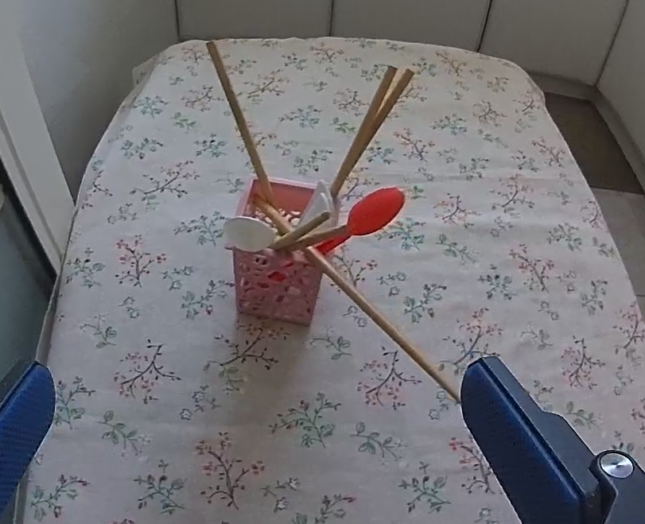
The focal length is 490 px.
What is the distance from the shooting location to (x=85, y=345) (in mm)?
385

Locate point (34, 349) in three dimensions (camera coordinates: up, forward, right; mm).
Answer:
(-88, 399, -266)

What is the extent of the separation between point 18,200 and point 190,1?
3.186ft

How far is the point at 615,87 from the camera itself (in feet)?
3.761

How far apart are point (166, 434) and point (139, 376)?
56mm

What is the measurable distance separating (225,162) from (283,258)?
236mm

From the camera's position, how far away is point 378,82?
67.5cm

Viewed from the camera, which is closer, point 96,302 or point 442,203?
point 96,302

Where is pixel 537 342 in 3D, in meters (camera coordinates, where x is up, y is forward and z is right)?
(-0.080, 0.443, 0.210)

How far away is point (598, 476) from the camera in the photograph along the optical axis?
0.070 m

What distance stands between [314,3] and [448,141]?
27.88 inches

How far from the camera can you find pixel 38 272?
15.96 inches

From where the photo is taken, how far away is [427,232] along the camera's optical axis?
20.01 inches

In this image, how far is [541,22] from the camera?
1099mm

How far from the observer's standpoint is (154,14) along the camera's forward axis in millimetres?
955

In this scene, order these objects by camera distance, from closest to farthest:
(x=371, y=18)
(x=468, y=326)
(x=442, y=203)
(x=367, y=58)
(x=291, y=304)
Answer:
(x=291, y=304) < (x=468, y=326) < (x=442, y=203) < (x=367, y=58) < (x=371, y=18)

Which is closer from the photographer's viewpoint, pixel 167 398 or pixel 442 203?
pixel 167 398

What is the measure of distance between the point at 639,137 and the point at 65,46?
4.270 feet

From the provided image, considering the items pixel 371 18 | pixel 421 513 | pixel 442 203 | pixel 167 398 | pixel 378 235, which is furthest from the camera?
pixel 371 18

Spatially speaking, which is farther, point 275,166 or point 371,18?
point 371,18

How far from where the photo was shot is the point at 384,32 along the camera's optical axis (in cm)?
116.0

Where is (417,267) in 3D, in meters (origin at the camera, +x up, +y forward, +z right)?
(-0.006, 0.482, 0.095)

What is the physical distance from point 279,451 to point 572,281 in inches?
13.85
